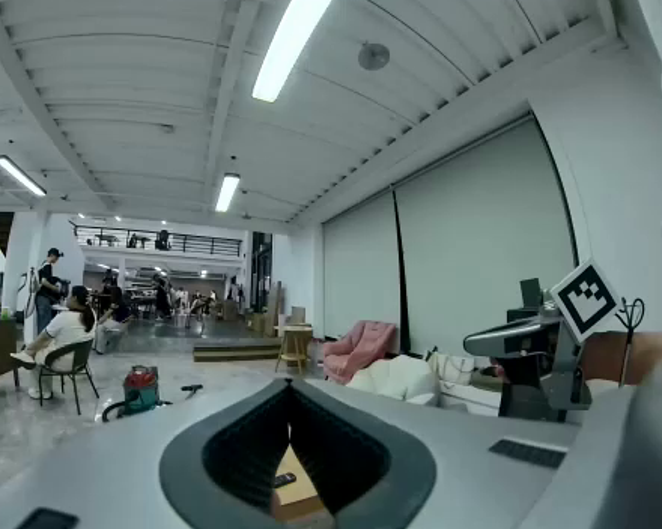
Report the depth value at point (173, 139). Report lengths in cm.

198.5cm.

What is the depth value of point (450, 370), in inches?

74.2in.

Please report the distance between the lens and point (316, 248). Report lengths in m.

4.211m.

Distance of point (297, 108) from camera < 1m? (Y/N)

N.

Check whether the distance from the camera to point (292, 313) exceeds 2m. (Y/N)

Y.

